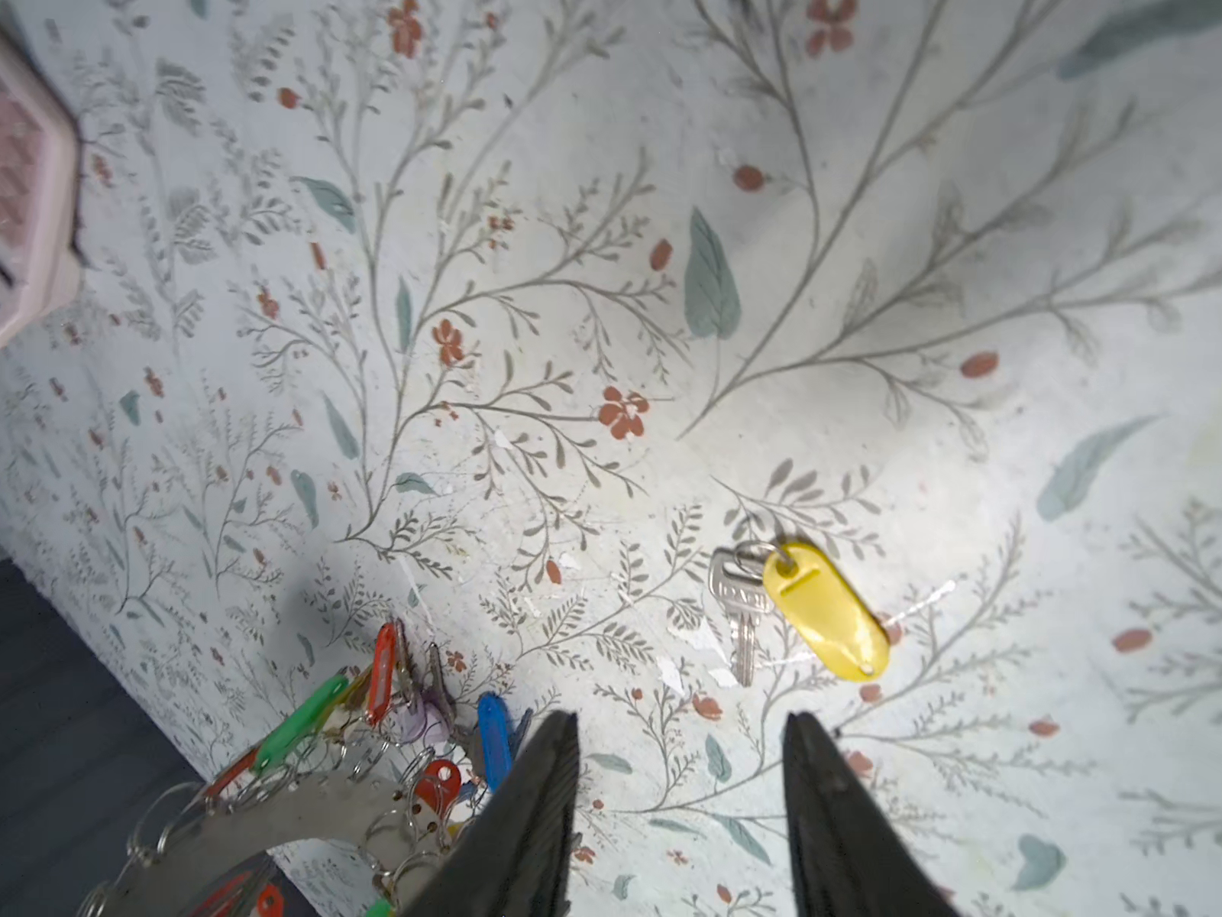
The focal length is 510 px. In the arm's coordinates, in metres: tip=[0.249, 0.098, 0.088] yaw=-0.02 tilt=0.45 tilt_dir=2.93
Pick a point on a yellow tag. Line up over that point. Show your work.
Yellow tag: at (823, 612)
Going straight down, the gripper lands at: (785, 527)
Error right in the picture ≈ 0.014 m
Error up in the picture ≈ -0.024 m
Picture right, in the arm's axes = (cos(yaw), sin(yaw)) = (cos(-0.02), sin(-0.02)) = (1.000, -0.020)
Picture up, in the arm's axes = (-sin(yaw), cos(yaw)) = (0.020, 1.000)
Move = error right × picture right + error up × picture up = 0.014 × (1.000, -0.020) + (-0.024) × (0.020, 1.000) = (0.014, -0.024) m
Target = tip + move = (0.249, 0.098) + (0.014, -0.024) = (0.263, 0.074) m
Length of the move = √(0.014² + (-0.024)²) = 0.028 m
Lined up already (within 0.02 m)? 0.028 ≥ 0.02, so no
